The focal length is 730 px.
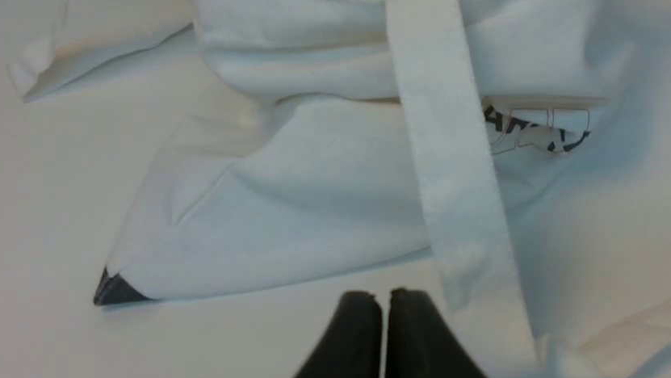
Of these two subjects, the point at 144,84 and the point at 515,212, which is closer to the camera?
the point at 515,212

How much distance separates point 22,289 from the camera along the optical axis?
327 mm

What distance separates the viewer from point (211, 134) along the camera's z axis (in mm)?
374

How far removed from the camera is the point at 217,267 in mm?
303

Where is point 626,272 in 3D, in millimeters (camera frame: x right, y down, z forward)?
(113, 32, 279)

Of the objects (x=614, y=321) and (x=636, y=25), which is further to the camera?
(x=636, y=25)

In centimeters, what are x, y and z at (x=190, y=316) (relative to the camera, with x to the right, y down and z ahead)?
(-5.9, 5.2, 30.4)

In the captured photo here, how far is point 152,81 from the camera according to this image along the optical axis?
428 millimetres

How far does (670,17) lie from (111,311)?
0.322m

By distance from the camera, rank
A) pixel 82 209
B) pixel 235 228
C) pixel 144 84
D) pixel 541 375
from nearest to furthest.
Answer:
pixel 541 375 → pixel 235 228 → pixel 82 209 → pixel 144 84

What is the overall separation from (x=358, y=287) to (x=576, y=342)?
8.8 centimetres

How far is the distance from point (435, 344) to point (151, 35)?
1.295 ft

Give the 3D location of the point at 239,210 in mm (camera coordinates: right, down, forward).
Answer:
(-38, 8, 290)

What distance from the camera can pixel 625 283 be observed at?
27.5 cm

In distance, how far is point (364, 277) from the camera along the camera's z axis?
0.304 m

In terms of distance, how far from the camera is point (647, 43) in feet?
1.237

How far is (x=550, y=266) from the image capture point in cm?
28.5

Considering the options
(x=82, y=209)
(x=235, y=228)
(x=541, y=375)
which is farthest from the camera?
(x=82, y=209)

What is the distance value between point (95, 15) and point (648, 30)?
34.3 centimetres

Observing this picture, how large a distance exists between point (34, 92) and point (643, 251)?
342 millimetres

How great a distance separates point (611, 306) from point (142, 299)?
0.616 ft

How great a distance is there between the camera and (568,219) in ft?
0.986

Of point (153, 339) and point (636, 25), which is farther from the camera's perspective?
point (636, 25)
